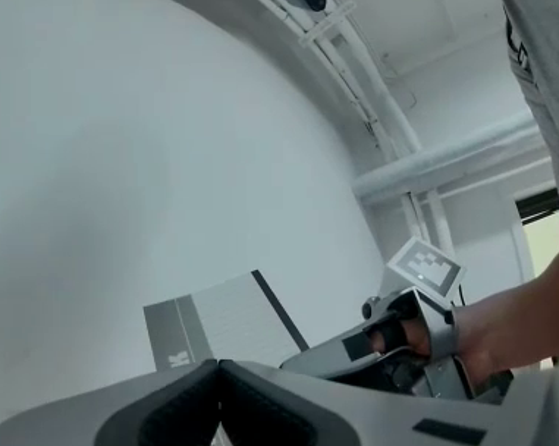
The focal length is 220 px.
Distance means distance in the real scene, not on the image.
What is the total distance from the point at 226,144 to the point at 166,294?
46.9 cm

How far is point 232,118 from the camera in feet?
2.333

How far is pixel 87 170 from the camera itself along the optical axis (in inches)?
11.47

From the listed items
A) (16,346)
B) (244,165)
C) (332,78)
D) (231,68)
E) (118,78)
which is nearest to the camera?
(16,346)

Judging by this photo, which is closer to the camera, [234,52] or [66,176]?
[66,176]

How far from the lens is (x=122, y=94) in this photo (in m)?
0.396

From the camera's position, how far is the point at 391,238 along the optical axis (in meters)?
1.789

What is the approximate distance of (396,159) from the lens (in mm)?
1667

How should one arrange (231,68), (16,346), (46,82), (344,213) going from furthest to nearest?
(344,213), (231,68), (46,82), (16,346)

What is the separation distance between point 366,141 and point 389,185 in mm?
597

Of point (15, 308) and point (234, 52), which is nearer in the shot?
point (15, 308)

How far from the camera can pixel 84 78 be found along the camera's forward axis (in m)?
0.325

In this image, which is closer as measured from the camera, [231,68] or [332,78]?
[231,68]

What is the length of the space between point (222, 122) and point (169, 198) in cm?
36.0

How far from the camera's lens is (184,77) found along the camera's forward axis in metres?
0.590

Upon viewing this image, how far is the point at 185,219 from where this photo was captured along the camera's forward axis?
0.438m

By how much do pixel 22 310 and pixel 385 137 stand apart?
2.123 meters

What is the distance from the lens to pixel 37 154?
0.222 meters

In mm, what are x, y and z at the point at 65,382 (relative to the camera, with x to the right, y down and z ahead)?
(-286, 223, 164)

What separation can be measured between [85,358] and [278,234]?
58.9 centimetres

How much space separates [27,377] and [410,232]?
1.938 meters

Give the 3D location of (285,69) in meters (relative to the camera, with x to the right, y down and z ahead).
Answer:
(0.086, -1.006, 1.369)

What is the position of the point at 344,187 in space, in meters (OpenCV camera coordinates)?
(0.402, -0.223, 1.423)
